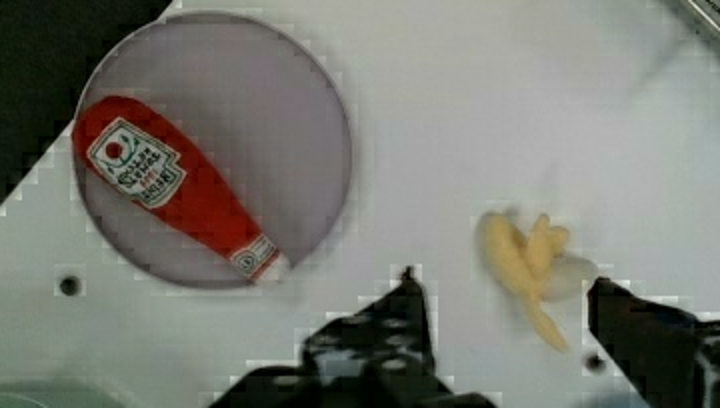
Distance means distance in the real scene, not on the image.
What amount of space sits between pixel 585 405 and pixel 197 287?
38.0 cm

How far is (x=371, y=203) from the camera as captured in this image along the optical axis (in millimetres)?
582

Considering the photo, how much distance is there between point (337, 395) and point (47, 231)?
55.8 cm

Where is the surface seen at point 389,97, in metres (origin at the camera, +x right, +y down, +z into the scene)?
(0.027, -0.101, 0.581)

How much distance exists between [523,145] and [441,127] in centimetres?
8.0

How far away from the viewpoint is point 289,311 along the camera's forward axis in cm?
58.5

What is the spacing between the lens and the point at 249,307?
587 millimetres

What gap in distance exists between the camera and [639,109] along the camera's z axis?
0.572m

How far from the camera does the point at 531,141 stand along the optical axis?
57.6cm

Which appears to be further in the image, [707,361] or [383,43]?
[383,43]

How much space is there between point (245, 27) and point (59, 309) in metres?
0.314

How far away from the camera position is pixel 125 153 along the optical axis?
54.0cm

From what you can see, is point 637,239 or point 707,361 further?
point 637,239

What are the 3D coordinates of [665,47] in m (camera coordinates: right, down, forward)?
(0.289, -0.149, 0.571)

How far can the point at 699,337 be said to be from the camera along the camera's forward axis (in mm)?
126

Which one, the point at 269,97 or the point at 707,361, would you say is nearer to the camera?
the point at 707,361

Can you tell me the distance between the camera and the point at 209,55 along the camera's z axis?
0.583 m

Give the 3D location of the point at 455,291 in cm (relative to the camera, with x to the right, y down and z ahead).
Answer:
(8.9, 8.2, 57.8)

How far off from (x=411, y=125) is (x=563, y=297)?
0.216 metres

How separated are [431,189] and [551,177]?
0.375ft

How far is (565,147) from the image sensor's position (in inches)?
22.65
